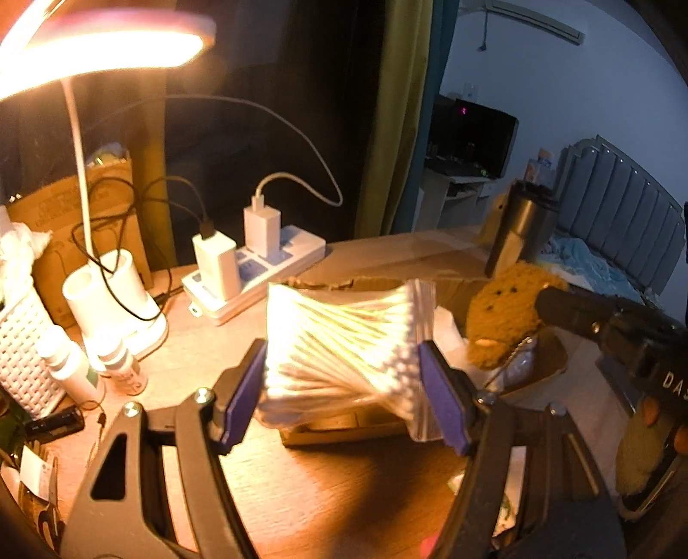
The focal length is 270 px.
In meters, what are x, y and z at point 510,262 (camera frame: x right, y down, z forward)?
(0.252, -0.023, 0.336)

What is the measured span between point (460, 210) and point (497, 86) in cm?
108.0

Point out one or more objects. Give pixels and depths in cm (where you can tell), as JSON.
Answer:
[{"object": "lit desk lamp", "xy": [99, 47]}, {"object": "plush", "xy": [503, 318], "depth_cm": 12.4}, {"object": "open cardboard box", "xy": [344, 430], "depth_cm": 13.5}, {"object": "white basket", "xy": [22, 344]}]

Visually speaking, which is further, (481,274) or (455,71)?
(455,71)

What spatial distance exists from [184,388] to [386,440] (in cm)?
17.9

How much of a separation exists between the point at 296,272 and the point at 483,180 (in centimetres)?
134.5

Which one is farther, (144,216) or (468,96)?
(468,96)

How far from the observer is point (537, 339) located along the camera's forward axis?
21.8 centimetres

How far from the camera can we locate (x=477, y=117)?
130.8 cm

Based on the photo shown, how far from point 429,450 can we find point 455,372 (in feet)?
0.461

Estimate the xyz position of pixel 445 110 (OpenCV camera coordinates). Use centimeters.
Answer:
(61.4, -99.0, 124.4)

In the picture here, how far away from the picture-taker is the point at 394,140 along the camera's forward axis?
0.763 meters

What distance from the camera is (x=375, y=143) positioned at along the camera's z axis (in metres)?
0.760

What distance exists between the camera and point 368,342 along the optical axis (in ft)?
0.375

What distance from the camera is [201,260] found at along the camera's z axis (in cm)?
23.3

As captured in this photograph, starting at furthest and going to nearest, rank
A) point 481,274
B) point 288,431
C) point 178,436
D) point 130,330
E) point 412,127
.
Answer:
point 412,127 > point 481,274 > point 130,330 > point 288,431 > point 178,436

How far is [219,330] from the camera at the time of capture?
248mm

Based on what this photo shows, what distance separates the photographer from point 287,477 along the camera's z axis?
5.85 inches
